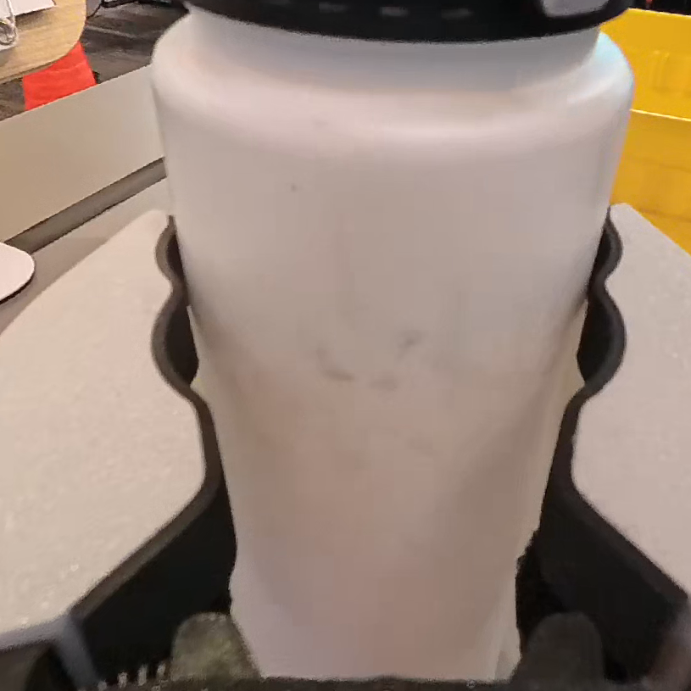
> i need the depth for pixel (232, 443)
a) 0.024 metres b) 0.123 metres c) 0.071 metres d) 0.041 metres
b)
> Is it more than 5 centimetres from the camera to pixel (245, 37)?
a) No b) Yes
b)
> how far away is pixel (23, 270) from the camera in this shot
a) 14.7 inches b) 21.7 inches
a)
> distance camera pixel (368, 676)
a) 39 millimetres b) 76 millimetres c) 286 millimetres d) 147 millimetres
d)
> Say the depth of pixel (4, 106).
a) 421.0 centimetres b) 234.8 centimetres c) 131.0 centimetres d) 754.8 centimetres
b)
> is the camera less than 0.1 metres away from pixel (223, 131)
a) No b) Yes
b)
